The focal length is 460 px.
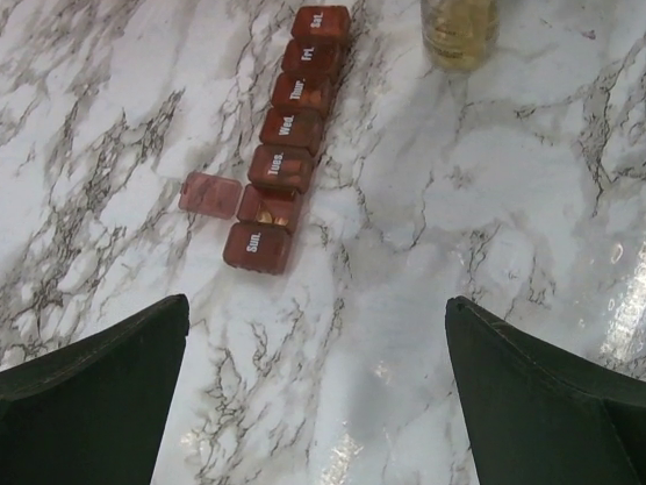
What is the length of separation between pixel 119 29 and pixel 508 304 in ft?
1.332

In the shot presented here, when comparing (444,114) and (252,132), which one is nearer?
(444,114)

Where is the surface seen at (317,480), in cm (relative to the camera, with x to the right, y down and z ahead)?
(-0.3, 13.7, 25.9)

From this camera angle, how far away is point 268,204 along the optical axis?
0.302 m

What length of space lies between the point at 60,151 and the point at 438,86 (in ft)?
1.036

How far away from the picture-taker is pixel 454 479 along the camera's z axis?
24.0cm

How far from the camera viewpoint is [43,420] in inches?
3.06

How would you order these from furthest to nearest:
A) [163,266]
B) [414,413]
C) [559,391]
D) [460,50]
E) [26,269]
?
[26,269]
[163,266]
[460,50]
[414,413]
[559,391]

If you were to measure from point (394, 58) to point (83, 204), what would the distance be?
0.879ft

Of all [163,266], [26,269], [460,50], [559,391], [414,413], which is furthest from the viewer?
[26,269]

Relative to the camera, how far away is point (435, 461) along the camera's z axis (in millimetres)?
245

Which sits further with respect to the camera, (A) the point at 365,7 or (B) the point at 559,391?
(A) the point at 365,7

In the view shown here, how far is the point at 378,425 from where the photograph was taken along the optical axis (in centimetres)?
25.9

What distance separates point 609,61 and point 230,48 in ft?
0.911

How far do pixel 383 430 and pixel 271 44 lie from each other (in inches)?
11.66

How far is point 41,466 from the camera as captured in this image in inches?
3.03

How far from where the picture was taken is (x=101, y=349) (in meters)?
0.100

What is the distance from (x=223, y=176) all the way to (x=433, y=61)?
171mm

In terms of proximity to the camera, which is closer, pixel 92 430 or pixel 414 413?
pixel 92 430

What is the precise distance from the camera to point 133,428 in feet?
0.363

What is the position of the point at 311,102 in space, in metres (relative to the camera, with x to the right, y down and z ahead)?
(-0.007, -0.095, 0.311)

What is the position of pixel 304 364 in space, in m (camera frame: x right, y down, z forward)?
(-0.011, 0.076, 0.281)

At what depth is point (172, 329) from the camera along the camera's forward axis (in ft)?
0.449
